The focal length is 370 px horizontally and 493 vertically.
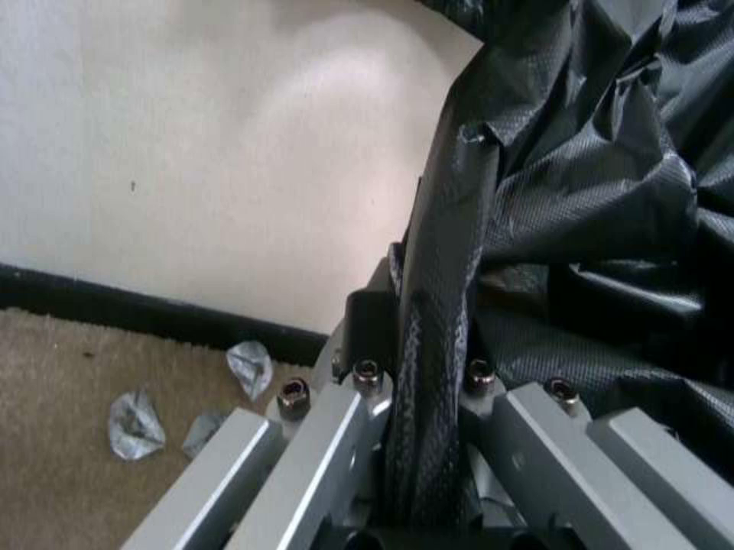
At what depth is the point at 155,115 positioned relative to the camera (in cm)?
29.8

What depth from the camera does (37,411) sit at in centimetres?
36.3

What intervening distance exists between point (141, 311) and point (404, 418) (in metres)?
0.420

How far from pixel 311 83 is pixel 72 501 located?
1.175 ft

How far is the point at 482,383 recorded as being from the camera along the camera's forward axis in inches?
3.86

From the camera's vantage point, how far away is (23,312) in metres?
0.397

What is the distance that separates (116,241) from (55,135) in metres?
0.091

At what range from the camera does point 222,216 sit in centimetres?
36.5

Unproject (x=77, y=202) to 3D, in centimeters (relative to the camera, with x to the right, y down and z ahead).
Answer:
(-26.3, -5.1, 33.6)

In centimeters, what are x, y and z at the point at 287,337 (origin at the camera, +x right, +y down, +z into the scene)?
(-10.3, 5.8, 48.2)

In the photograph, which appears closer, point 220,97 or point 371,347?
point 371,347

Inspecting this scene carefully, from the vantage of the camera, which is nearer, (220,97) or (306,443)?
(306,443)

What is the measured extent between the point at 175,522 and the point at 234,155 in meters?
0.297

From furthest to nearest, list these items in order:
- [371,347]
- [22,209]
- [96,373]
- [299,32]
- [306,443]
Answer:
[96,373], [22,209], [299,32], [371,347], [306,443]

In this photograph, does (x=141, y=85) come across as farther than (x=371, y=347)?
Yes

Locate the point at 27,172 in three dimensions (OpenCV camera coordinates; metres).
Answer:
(-0.288, -0.067, 0.314)

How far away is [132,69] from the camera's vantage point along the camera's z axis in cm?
27.6

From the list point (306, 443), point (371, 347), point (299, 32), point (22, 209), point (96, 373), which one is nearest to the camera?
point (306, 443)

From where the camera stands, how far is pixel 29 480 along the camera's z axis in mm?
337

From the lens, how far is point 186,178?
0.335m

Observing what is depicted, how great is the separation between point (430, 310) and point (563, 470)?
1.65 inches

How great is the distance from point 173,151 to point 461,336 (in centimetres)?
30.5

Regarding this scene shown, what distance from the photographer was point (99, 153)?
312 mm
